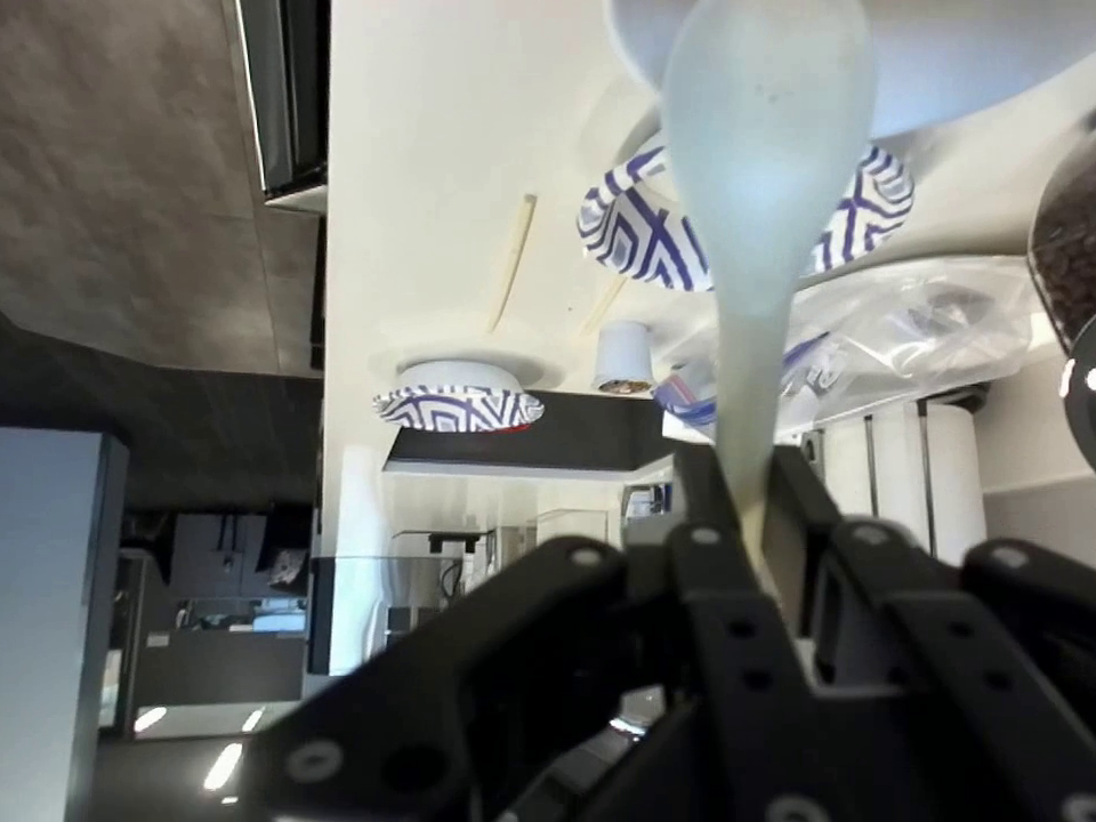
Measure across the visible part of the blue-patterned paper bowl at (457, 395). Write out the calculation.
Actual span ≈ 13.1 cm
Edge pixels: (376, 396), (533, 396)
Apparent span = 533 - 376 = 157 px
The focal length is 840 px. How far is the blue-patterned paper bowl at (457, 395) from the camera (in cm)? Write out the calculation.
Depth = focal length × actual span / apparent span = 840 × 13.1 / 157 = 70.1 cm
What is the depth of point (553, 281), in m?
0.545
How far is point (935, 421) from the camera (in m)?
0.690
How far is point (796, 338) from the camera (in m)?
0.491
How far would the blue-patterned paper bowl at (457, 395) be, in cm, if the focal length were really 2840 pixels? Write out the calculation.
Depth = focal length × actual span / apparent span = 2840 × 13.1 / 157 = 237.0 cm
